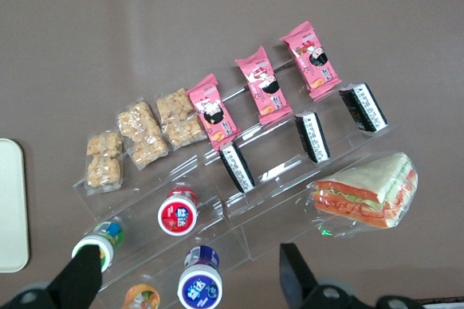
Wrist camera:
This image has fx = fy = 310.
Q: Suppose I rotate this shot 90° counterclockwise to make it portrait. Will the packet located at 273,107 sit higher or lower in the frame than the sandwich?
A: lower
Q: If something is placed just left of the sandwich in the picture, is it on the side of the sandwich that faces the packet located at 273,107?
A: yes
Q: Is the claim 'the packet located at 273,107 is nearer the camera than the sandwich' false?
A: yes
